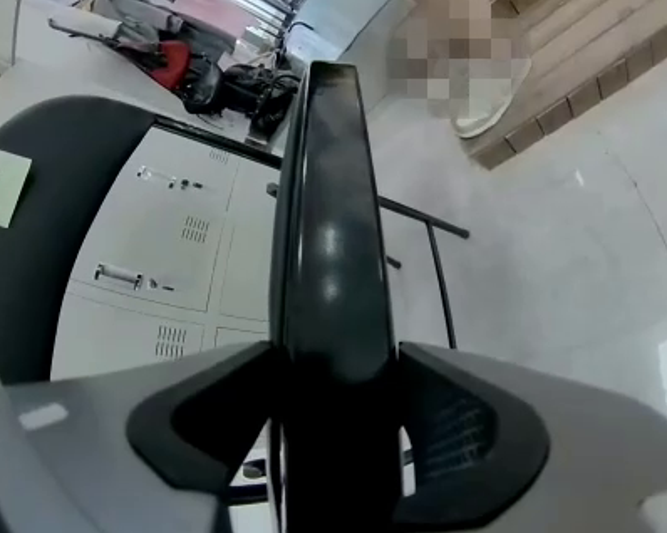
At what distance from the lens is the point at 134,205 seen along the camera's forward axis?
534 mm

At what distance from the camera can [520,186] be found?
51.1 centimetres

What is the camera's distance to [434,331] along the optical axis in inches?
26.07

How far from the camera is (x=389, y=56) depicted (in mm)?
822

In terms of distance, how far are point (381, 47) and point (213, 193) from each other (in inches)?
34.63

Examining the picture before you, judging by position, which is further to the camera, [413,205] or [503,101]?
[413,205]

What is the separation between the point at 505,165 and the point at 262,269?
0.721 meters

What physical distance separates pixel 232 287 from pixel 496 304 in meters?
0.653

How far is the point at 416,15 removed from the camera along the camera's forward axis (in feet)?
1.981

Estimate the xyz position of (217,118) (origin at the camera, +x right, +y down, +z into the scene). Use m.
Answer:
(-0.670, -0.819, 1.199)

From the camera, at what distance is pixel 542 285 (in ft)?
1.498

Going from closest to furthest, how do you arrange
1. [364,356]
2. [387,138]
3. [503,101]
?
1. [364,356]
2. [503,101]
3. [387,138]

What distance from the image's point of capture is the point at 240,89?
3.617 ft

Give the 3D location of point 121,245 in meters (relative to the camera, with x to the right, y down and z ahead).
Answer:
(-0.499, -0.032, 0.496)

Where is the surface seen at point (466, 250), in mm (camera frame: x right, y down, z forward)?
(348, -34, 618)

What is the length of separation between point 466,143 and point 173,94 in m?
1.439

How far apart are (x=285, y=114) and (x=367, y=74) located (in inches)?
23.41

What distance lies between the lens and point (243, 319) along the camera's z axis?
0.641 m

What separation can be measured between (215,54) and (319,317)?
1.740 meters

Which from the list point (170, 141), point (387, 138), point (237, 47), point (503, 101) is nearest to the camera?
point (503, 101)

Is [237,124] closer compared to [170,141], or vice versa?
[170,141]

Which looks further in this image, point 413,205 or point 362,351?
point 413,205

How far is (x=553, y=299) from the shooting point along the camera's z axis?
43.3cm
